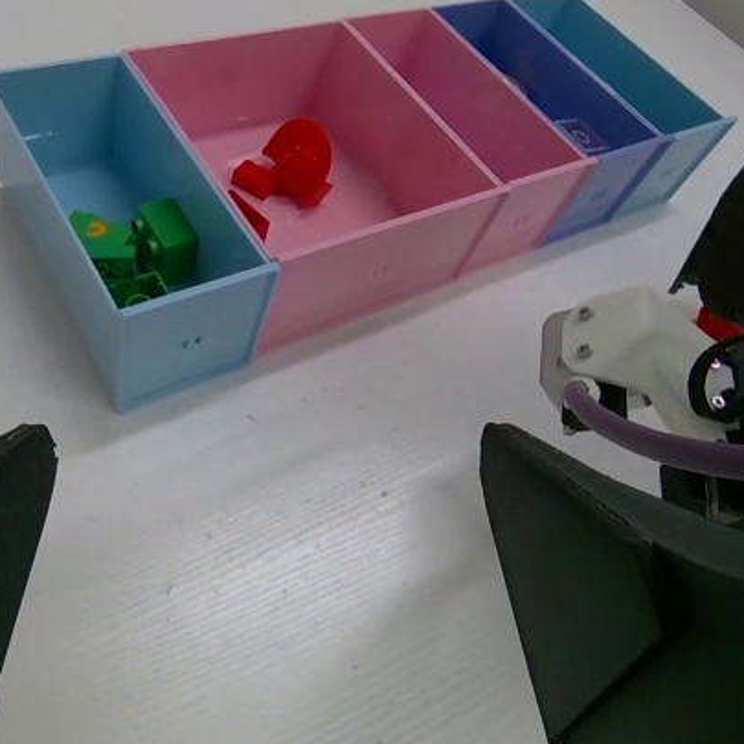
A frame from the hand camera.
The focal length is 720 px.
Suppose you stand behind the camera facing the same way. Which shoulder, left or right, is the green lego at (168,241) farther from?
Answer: right
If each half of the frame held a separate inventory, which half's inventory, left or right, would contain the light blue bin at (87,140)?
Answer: left
